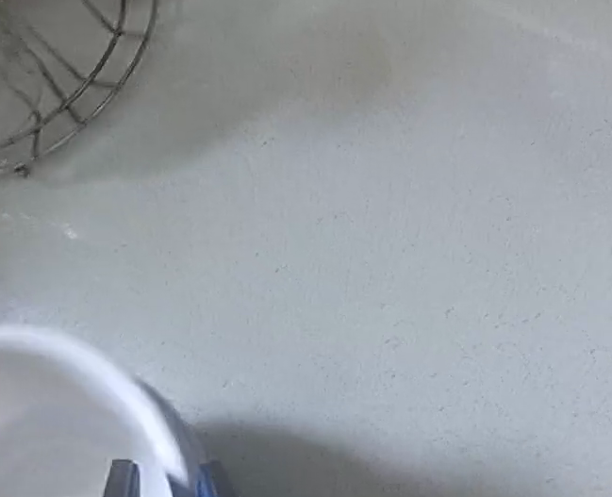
Q: Is point <365, 273> at less than 20 inches from the camera? Return a boolean.
A: true
Q: Answer this for the image: point <157, 105> closer to the camera than point <327, 371>? Return a boolean.
A: false
Q: Would point <86, 161> be more than 20 inches from the camera in this shot? Return a boolean.
A: false
Q: Measure the straight-line distance from point <365, 273> to point <236, 63>. Tell me briefly.
A: Point <365, 273> and point <236, 63> are 4.9 inches apart.
Q: Estimate depth: point <236, 63>. Answer in a sentence.
A: The distance from the camera to point <236, 63> comes out to 12.6 inches.
Q: Looking at this photo, what's the depth of point <306, 110>? Tell me briefly.
A: The range from the camera to point <306, 110> is 11.8 inches.
Q: Depth reading at point <266, 104>? Tell me briefly.
A: The distance from the camera to point <266, 104> is 12.1 inches.
